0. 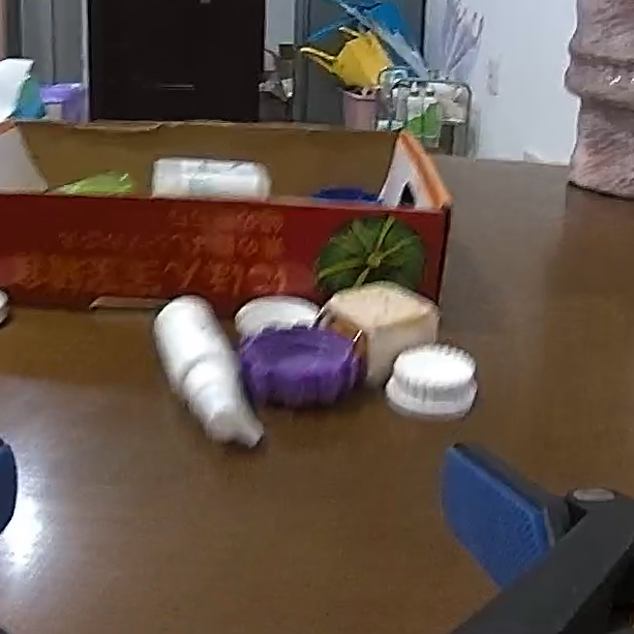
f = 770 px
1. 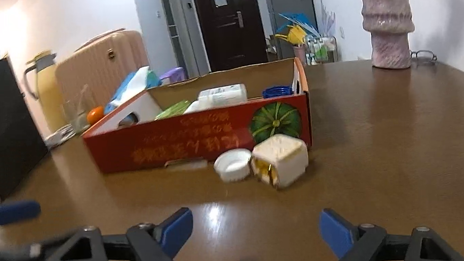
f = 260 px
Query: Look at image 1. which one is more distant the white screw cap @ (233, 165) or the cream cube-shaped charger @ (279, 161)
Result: The more distant is the white screw cap.
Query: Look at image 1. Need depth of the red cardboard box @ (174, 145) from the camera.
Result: The camera is 12.0 inches from the red cardboard box @ (174, 145).
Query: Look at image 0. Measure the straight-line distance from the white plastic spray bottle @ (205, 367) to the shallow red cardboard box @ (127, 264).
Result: 4.5 inches or so.
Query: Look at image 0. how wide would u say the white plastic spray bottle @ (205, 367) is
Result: Around 1.2 inches across.
